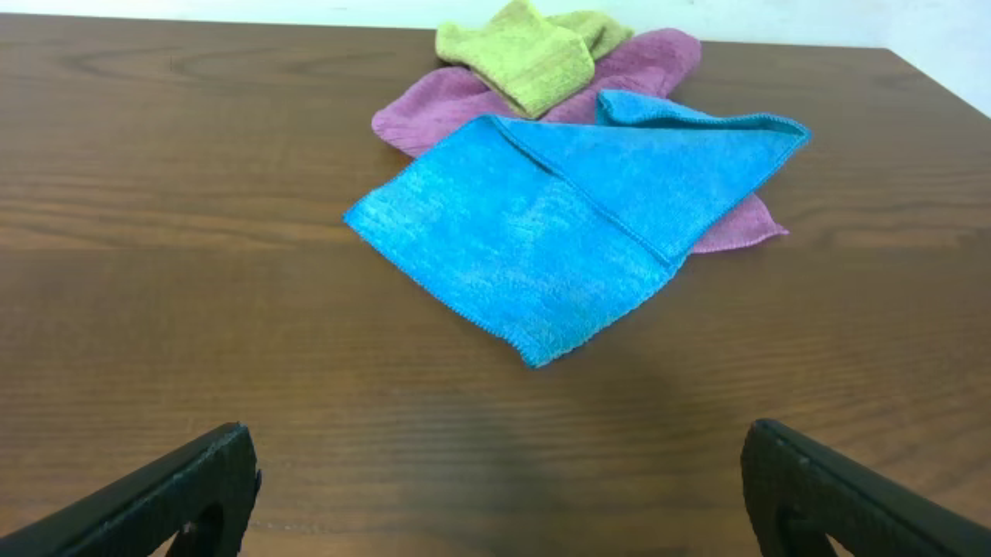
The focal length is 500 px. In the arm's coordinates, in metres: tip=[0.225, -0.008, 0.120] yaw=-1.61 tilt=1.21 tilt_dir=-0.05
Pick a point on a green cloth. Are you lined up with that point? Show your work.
Green cloth: pixel (531, 53)
Spot straight below the gripper: below the picture
Gap right in the picture ≈ 0.032 m
Gap up in the picture ≈ 0.375 m
Picture right, in the arm's axes = (cos(yaw), sin(yaw)) = (cos(-1.61), sin(-1.61)) = (-0.039, -0.999)
Picture up, in the arm's axes = (-sin(yaw), cos(yaw)) = (0.999, -0.039)
Move = gap right * picture right + gap up * picture up = 0.032 * (-0.039, -0.999) + 0.375 * (0.999, -0.039) = (0.373, -0.047) m
Target = tip + move = (0.225, -0.008) + (0.373, -0.047) = (0.598, -0.055) m
Distance to move = sqrt(0.373^2 + (-0.047)^2) = 0.376 m
Lined up (within 0.02 m)? 0.376 >= 0.02, so no
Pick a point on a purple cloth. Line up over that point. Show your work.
Purple cloth: pixel (648, 64)
Spot straight below the gripper: below the picture
Gap right in the picture ≈ 0.137 m
Gap up in the picture ≈ 0.400 m
Picture right, in the arm's axes = (cos(yaw), sin(yaw)) = (cos(-1.61), sin(-1.61)) = (-0.039, -0.999)
Picture up, in the arm's axes = (-sin(yaw), cos(yaw)) = (0.999, -0.039)
Move = gap right * picture right + gap up * picture up = 0.137 * (-0.039, -0.999) + 0.400 * (0.999, -0.039) = (0.394, -0.152) m
Target = tip + move = (0.225, -0.008) + (0.394, -0.152) = (0.619, -0.160) m
Distance to move = sqrt(0.394^2 + (-0.152)^2) = 0.422 m
Lined up to begin with (within 0.02 m)? 0.422 >= 0.02, so no
